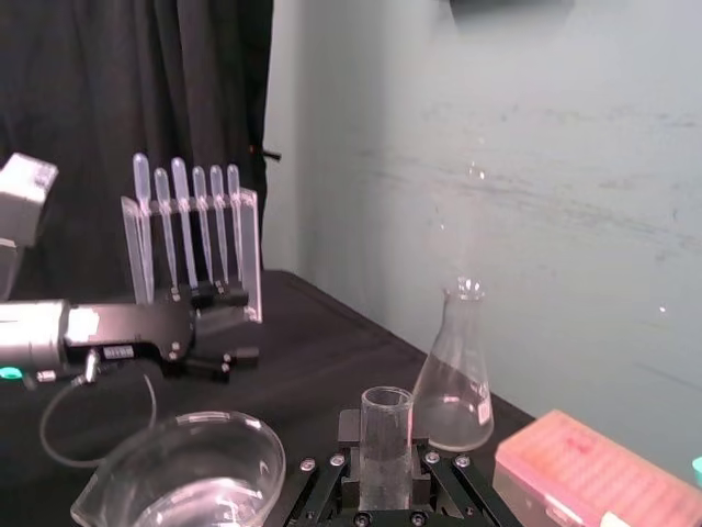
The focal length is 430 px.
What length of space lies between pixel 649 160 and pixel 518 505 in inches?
19.06

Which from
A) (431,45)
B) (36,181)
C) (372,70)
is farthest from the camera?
(372,70)

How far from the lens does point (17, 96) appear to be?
0.974m

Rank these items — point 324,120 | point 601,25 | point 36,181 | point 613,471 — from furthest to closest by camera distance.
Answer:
point 324,120, point 601,25, point 613,471, point 36,181

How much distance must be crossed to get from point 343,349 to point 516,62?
539mm

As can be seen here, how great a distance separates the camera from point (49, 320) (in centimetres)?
33.5

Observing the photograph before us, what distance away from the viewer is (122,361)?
0.361 meters

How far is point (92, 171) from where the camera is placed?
3.553 ft

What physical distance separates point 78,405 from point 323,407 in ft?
0.885

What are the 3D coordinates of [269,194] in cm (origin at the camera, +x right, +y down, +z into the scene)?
(-31.5, -27.8, 159.0)

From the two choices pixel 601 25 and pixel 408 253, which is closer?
pixel 601 25

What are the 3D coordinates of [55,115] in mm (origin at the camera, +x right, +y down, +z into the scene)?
(-712, -368, 1016)

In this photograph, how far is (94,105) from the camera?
103.9 cm

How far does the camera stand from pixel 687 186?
54.0 cm

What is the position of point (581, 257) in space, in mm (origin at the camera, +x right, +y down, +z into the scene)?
(353, -20, 668)

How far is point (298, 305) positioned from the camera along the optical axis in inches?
28.82

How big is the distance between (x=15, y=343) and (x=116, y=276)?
95.1cm

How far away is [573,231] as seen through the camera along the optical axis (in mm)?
672

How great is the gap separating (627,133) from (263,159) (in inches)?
36.95

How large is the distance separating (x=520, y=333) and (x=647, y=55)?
466 millimetres

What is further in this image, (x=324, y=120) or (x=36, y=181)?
(x=324, y=120)

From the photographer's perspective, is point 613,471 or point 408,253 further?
point 408,253

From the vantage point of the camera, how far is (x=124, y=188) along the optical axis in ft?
3.584
